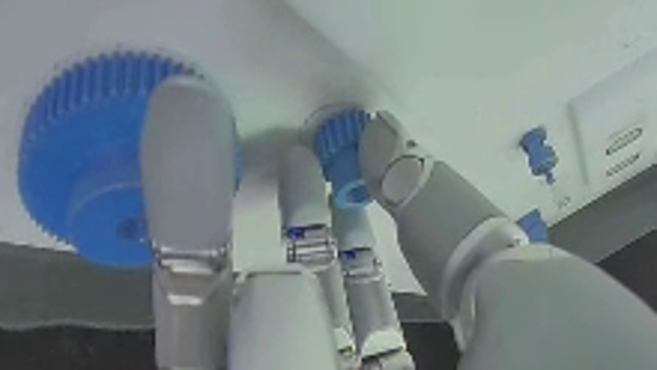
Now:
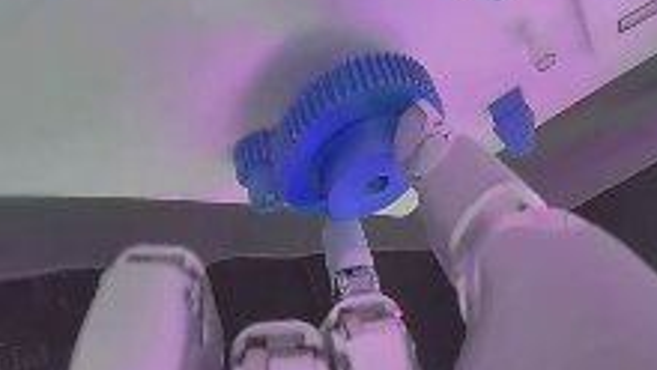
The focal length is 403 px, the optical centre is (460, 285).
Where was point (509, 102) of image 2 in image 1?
[530, 219]
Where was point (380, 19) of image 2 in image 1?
[472, 183]
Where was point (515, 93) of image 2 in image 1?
[534, 213]
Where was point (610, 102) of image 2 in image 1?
[597, 209]
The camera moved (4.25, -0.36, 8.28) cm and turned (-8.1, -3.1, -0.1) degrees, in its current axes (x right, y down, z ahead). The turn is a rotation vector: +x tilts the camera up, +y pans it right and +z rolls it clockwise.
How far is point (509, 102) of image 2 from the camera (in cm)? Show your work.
In image 1: (530, 219)
Lens distortion: too large to triangulate
Estimated depth ≈ 19.5 cm
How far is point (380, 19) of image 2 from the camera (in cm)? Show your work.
In image 1: (472, 183)
Lens distortion: too large to triangulate
Estimated depth ≈ 11.5 cm
